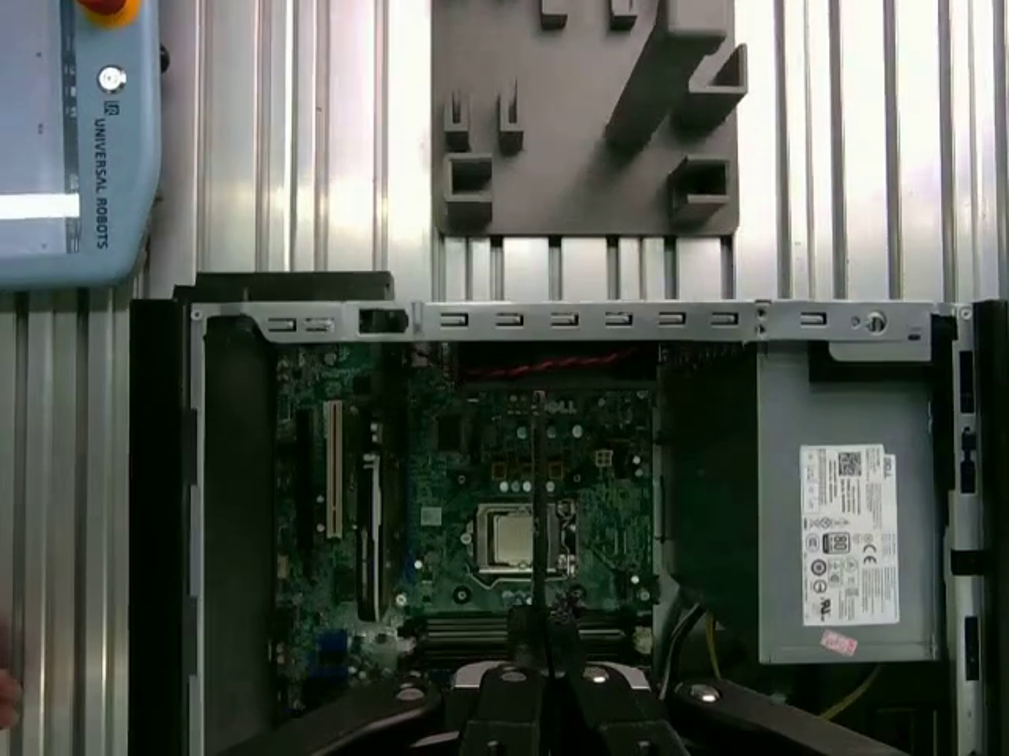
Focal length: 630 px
How wide must the gripper open to fit around the power supply @ (x=820, y=503)? about 5.7 in
Can you tell me whether the processor socket @ (x=508, y=536) or the power supply @ (x=820, y=503) is closer to the camera? the power supply
Give me the range from the camera to the teach pendant @ (x=73, y=142). about 15.0 in
